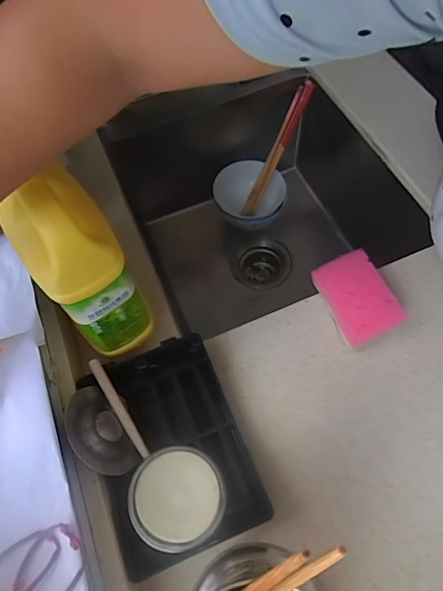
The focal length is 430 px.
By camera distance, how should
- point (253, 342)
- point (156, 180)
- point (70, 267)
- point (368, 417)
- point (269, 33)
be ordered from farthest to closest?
point (156, 180)
point (253, 342)
point (368, 417)
point (70, 267)
point (269, 33)

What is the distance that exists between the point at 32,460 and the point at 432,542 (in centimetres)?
34.8

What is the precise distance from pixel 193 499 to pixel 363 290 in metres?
0.264

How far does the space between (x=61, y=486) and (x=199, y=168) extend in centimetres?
63.0

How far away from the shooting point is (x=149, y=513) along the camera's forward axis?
1.231ft

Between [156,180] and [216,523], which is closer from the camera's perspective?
[216,523]

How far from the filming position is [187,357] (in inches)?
18.34

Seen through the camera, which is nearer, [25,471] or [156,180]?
[25,471]

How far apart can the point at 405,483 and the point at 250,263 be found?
507mm

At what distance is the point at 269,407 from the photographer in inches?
17.69

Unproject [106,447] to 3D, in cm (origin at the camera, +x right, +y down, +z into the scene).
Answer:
(-10.4, 13.7, 39.3)

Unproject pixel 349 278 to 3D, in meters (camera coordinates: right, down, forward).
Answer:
(0.137, -0.018, 0.467)

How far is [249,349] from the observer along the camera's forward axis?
47.9 centimetres

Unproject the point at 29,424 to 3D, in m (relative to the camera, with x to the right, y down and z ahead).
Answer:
(-0.159, 0.106, 0.358)

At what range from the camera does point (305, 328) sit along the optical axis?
0.484 m

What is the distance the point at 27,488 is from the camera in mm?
338

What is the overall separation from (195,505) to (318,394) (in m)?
0.164

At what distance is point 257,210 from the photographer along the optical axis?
758 millimetres

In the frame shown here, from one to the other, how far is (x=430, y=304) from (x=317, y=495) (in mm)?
242

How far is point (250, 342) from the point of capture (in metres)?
0.482

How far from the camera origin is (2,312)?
0.427m

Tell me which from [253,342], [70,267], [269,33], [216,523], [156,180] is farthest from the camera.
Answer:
[156,180]
